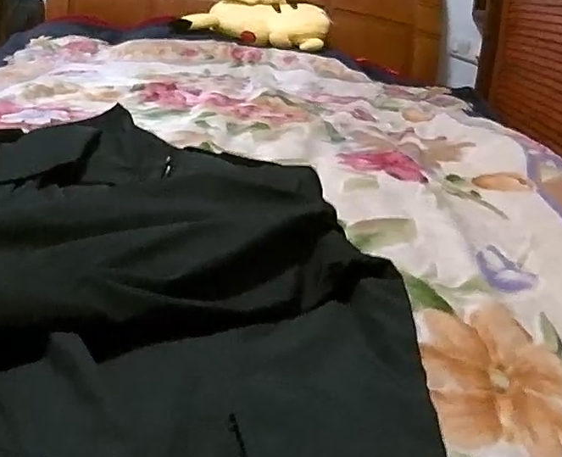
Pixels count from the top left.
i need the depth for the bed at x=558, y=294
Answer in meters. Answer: Roughly 0.443 metres.
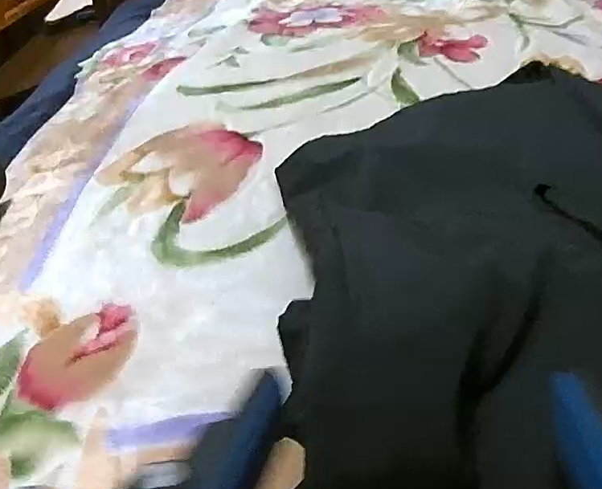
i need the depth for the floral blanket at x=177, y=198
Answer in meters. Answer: Roughly 0.361 metres.
